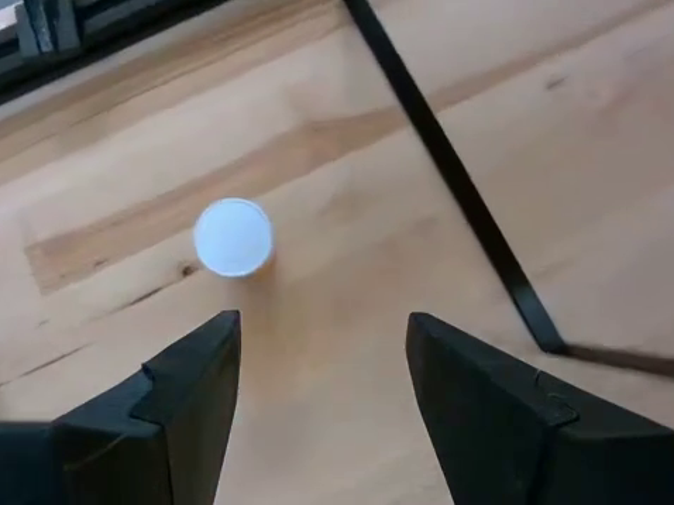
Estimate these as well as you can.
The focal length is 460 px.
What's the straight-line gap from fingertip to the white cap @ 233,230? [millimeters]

58

